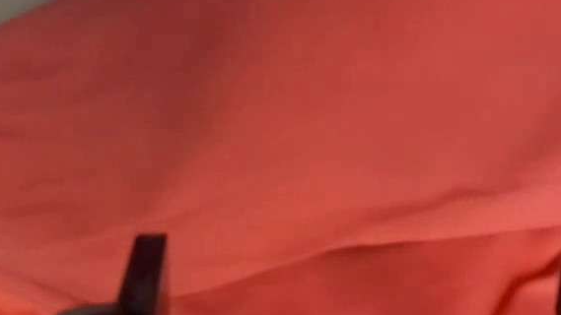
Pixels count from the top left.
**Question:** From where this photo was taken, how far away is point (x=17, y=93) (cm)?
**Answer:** 18.3 centimeters

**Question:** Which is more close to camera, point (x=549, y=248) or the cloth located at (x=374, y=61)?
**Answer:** The cloth located at (x=374, y=61)

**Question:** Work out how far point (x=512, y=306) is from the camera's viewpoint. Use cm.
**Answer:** 22.2 centimeters

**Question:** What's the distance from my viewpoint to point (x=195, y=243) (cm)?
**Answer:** 18.9 centimeters

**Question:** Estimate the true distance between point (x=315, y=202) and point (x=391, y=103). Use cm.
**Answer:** 3.1 centimeters

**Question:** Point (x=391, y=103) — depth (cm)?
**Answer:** 17.6 centimeters

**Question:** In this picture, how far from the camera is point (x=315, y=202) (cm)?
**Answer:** 18.5 centimeters

